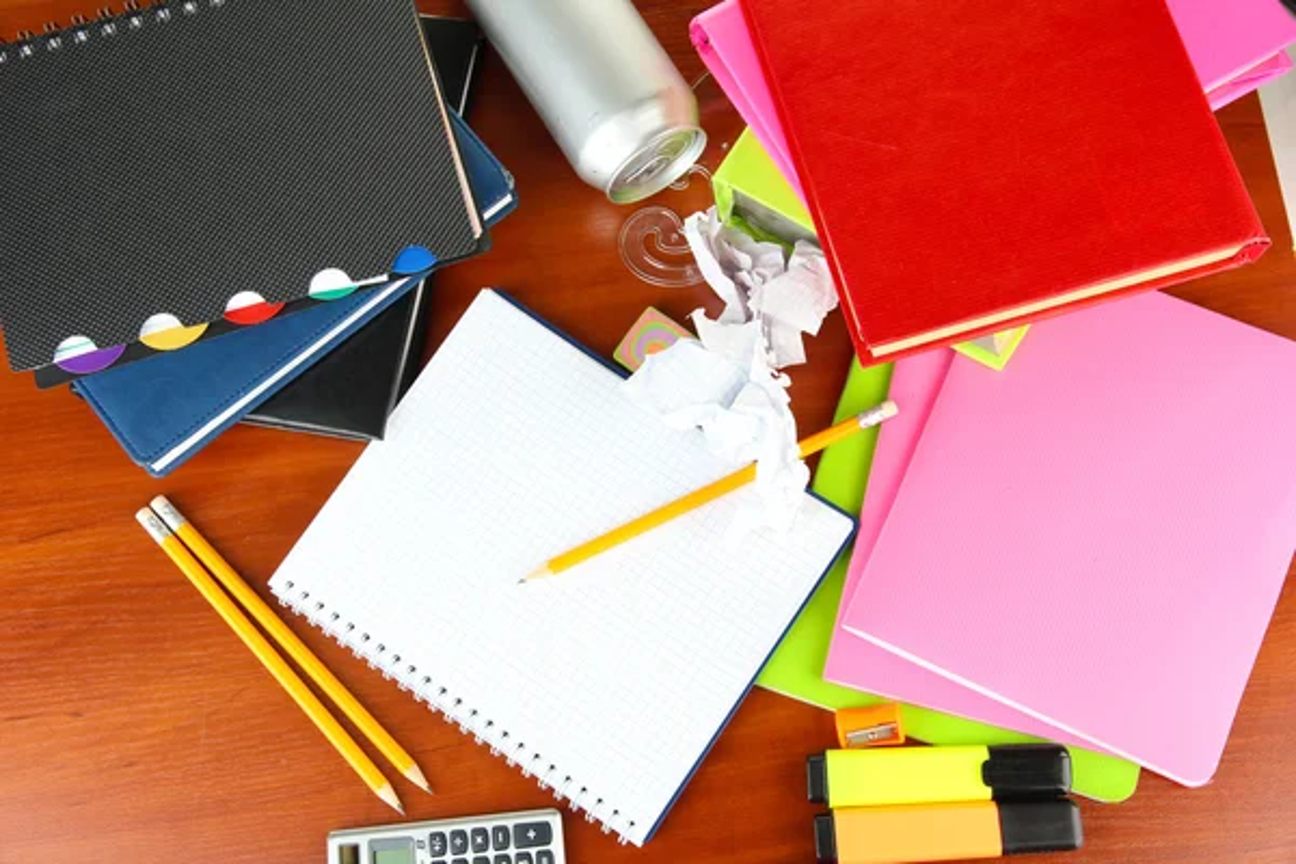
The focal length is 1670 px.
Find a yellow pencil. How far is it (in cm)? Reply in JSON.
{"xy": [705, 495], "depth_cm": 77.1}
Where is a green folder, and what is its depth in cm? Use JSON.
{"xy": [826, 599], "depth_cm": 78.4}
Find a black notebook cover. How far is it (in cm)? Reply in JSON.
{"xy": [400, 327], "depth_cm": 77.5}
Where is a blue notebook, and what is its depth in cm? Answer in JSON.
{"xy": [525, 504], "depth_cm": 78.2}
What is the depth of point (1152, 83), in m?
0.677
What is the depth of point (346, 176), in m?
0.730
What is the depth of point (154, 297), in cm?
71.4
